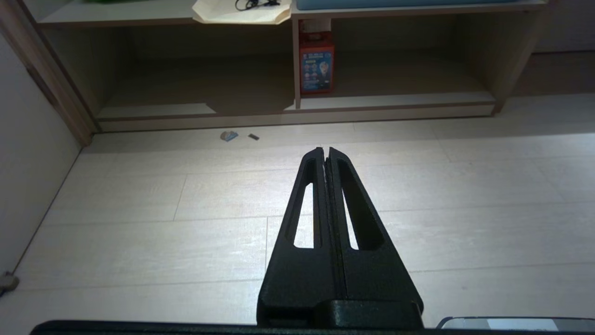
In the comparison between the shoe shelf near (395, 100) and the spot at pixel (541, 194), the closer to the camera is the spot at pixel (541, 194).
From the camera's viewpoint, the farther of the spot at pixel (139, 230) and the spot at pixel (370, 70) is the spot at pixel (370, 70).
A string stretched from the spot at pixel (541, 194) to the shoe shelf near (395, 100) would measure 58.0 cm.
